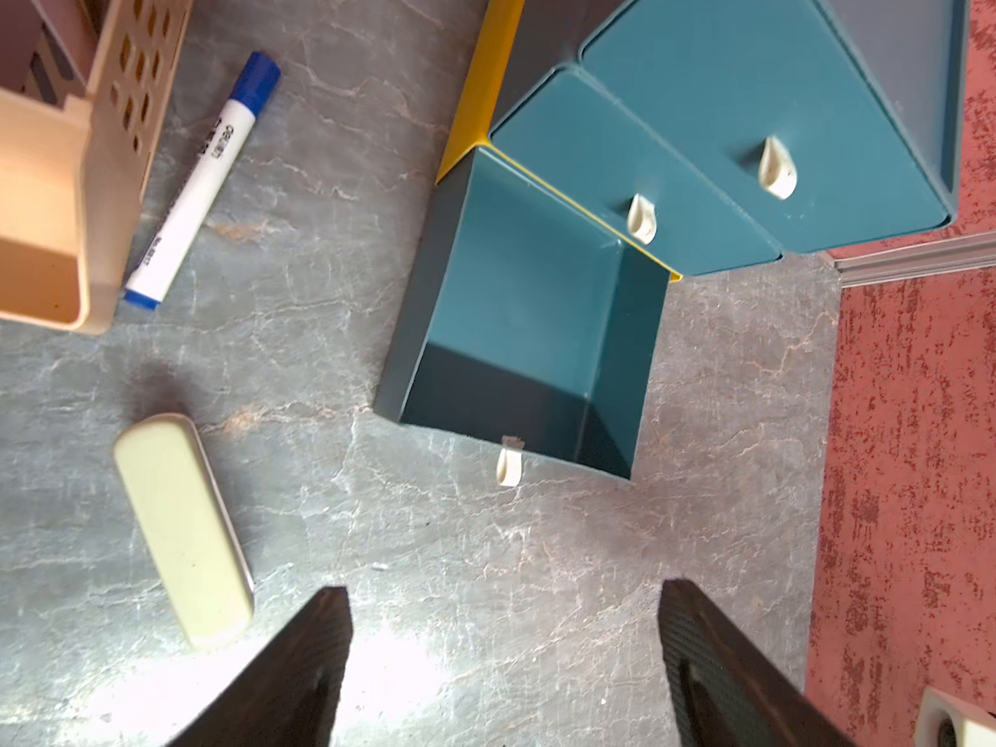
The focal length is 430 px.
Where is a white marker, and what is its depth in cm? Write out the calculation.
Location: (154, 275)
Endpoints: (137, 304), (268, 57)
Apparent span = √((268 − 137)² + (304 − 57)²) = 280 px
True span ≈ 14.4 cm
Depth = focal length × true span ÷ apparent span = 430 × 14.4 ÷ 280 = 22.1 cm
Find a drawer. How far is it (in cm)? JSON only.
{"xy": [572, 136], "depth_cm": 22.0}
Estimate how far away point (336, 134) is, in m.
0.274
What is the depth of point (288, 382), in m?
0.257
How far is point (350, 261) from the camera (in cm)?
27.7
